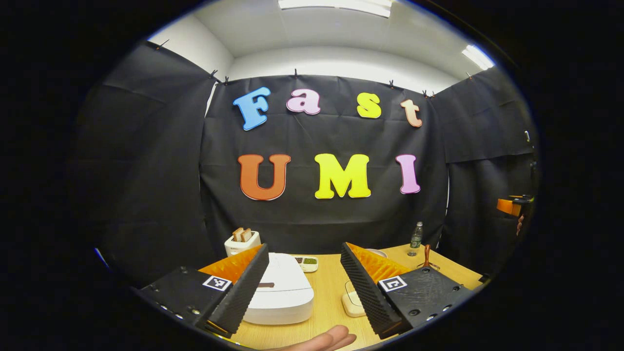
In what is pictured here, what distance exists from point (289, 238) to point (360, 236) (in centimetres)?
43.9

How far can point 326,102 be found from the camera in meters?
0.91

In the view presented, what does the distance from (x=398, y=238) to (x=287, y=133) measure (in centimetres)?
108.9

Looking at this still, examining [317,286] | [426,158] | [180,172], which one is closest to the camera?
[317,286]

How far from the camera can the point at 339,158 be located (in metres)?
0.92

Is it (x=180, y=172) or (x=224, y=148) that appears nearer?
(x=180, y=172)

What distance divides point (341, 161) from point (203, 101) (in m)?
1.02

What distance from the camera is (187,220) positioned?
632 mm

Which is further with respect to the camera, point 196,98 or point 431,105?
point 431,105

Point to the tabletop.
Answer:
[326,297]

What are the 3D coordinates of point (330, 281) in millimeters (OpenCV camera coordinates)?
(78, 487, 508)

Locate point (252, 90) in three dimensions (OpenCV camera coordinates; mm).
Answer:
(-412, -685, 864)

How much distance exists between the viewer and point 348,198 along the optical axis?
0.90m

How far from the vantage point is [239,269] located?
3.39 inches

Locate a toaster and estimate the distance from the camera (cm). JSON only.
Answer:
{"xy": [238, 247], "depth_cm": 52.0}

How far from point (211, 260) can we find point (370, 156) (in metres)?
1.30

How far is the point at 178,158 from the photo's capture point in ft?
1.98

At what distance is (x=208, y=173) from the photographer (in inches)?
30.79

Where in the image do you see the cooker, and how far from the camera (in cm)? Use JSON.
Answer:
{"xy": [282, 290], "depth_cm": 26.8}

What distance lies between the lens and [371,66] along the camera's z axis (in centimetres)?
98.5
